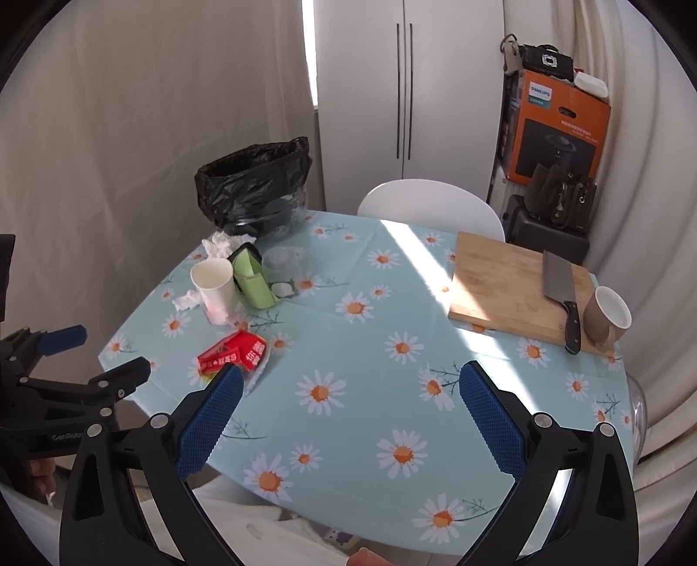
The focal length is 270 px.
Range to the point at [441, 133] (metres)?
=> Around 1.145 m.
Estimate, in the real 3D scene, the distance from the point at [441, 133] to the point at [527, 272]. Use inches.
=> Around 41.0 in, point to point.
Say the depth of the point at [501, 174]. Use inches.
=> I'd estimate 42.0 in.
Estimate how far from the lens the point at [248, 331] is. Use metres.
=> Depth: 0.403 m.
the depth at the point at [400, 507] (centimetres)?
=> It's 21.5 cm away.
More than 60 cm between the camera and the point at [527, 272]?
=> No.
